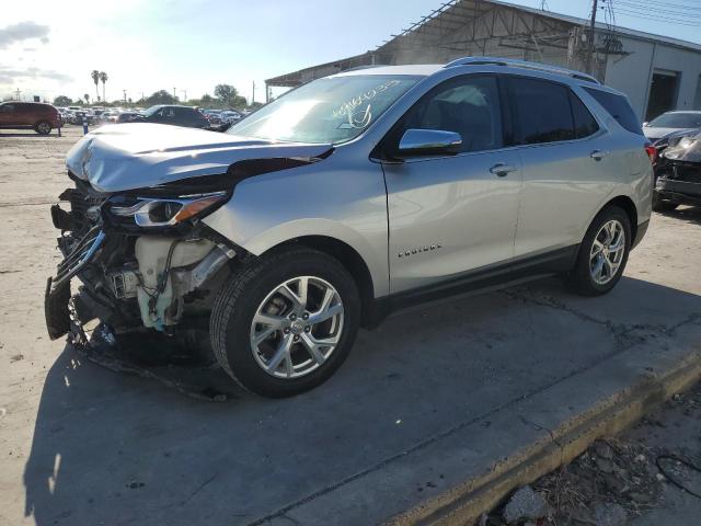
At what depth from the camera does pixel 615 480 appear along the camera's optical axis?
110 inches

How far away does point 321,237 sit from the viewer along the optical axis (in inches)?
122

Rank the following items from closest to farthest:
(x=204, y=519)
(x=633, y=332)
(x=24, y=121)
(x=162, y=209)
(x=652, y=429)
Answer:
(x=204, y=519) → (x=162, y=209) → (x=652, y=429) → (x=633, y=332) → (x=24, y=121)

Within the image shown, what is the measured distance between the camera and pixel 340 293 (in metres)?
3.18

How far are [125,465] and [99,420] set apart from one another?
46 cm

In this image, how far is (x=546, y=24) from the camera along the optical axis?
99.2 feet

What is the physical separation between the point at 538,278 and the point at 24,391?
11.7 feet

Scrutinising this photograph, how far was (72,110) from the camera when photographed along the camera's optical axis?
55812 mm

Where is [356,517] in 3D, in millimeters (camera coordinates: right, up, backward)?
(24, -998, -2242)

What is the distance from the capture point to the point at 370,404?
313cm

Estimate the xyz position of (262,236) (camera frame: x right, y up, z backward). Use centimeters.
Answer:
(-43, 13, -282)

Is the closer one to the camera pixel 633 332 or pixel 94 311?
pixel 94 311

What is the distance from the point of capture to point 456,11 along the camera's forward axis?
33.1 metres

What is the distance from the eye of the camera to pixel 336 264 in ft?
10.3

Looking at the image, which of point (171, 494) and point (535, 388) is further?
point (535, 388)

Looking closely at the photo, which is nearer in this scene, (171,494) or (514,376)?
(171,494)

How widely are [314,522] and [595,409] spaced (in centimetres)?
172

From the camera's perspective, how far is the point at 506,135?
3.98 metres

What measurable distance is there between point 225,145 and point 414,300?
4.80 ft

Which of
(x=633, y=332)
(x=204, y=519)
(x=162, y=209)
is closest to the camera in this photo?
(x=204, y=519)

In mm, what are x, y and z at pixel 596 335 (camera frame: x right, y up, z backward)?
(1787, -529, -4160)

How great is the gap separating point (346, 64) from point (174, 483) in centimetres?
3869

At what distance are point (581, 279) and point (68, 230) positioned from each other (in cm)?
400
